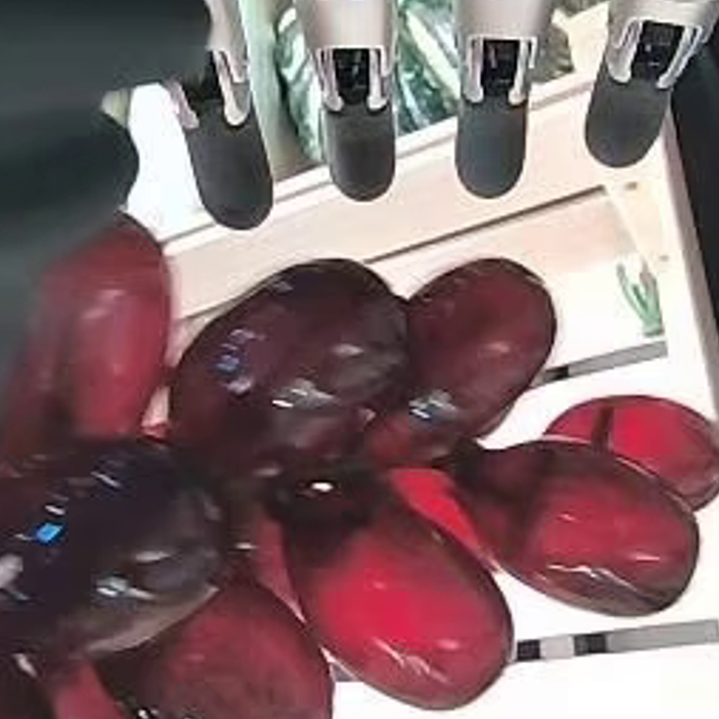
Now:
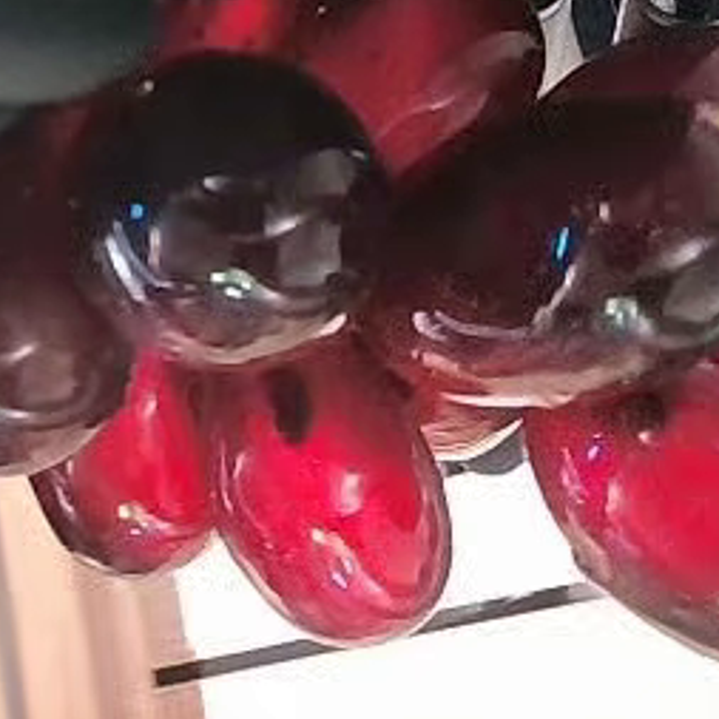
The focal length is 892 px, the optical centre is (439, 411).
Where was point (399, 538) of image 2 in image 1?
moved
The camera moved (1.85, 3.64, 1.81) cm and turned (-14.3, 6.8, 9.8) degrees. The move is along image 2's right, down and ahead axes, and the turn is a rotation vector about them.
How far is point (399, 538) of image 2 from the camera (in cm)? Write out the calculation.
In image 1: it moved, so can't triangulate
Depth by eye ≈ 8.8 cm
